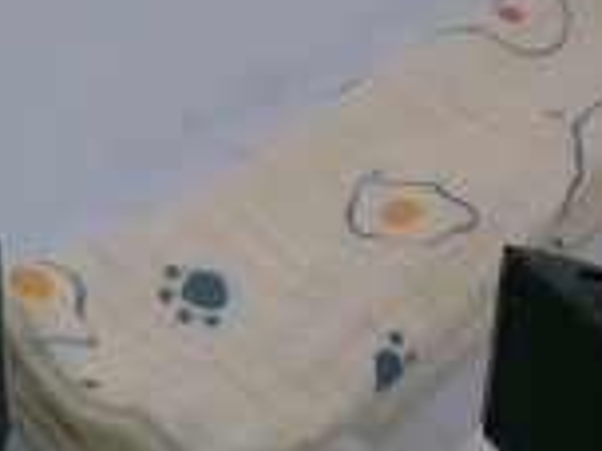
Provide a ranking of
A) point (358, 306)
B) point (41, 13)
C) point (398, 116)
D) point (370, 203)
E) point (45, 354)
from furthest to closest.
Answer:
point (41, 13), point (398, 116), point (370, 203), point (358, 306), point (45, 354)

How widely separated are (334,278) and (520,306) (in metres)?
0.09

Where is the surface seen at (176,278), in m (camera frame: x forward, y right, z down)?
(0.182, -0.027, 0.011)

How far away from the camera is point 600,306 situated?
9.2cm

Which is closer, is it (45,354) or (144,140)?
(45,354)

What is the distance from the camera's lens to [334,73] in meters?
0.27

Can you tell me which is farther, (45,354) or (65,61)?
(65,61)

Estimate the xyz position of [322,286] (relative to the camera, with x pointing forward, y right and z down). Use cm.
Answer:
(18.6, 0.4, 1.3)

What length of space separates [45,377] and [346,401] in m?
0.06

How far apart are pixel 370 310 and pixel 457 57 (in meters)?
0.10

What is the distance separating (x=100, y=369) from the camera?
0.16m

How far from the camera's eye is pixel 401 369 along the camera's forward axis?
18.1 centimetres

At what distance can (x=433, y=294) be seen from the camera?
191 millimetres

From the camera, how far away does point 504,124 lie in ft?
0.79

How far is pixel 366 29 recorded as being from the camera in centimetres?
29.3

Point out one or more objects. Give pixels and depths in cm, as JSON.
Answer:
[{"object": "cloth", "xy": [318, 326], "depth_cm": 17.6}]

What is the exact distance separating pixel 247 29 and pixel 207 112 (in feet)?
0.14

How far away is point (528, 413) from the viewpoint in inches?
3.82
